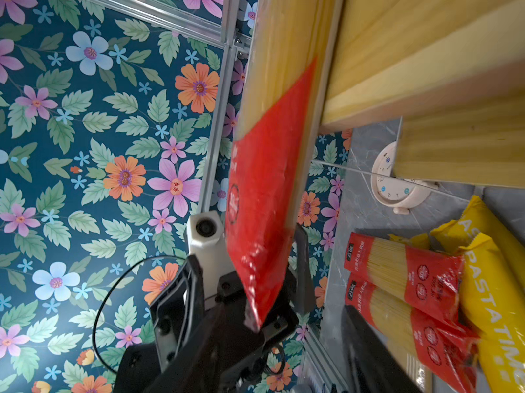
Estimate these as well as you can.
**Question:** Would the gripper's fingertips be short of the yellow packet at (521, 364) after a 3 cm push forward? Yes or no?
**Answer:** Yes

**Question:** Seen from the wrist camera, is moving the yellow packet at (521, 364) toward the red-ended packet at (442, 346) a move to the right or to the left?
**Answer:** Left

